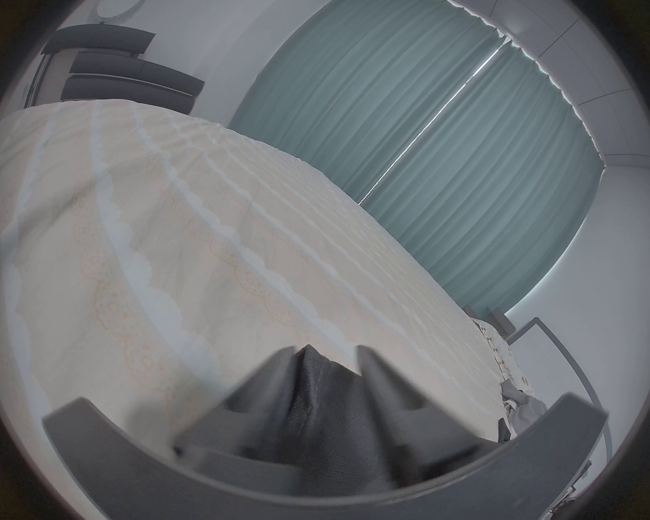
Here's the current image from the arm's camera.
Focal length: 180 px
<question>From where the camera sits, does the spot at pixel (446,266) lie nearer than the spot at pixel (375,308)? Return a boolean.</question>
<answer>false</answer>
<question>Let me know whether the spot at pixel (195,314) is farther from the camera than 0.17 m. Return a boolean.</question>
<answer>false</answer>
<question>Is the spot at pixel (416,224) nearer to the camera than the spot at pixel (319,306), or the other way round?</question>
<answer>spot at pixel (319,306)</answer>
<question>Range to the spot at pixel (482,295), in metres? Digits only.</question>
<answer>1.268</answer>
